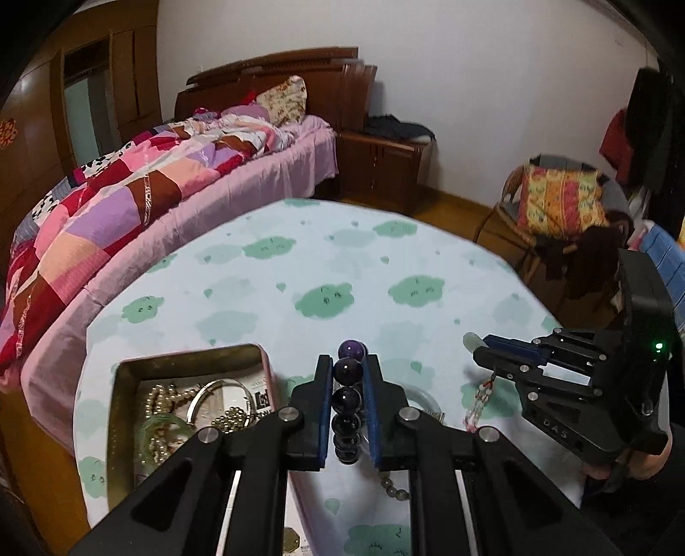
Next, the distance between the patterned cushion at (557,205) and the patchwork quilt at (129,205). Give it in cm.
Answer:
153.2 centimetres
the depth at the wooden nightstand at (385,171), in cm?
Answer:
143.0 centimetres
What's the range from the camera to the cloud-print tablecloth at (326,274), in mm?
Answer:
316 millimetres
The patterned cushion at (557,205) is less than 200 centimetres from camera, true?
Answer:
Yes
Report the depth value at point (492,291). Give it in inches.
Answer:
11.8 inches
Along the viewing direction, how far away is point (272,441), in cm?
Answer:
6.6 centimetres
